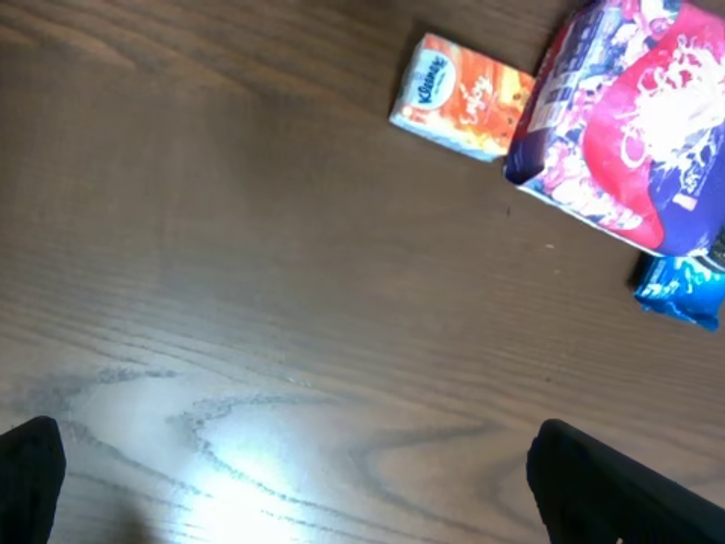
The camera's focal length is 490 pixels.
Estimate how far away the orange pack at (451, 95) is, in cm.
29.6
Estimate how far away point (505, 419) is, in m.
0.338
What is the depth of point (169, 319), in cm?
31.6
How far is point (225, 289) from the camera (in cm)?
31.8
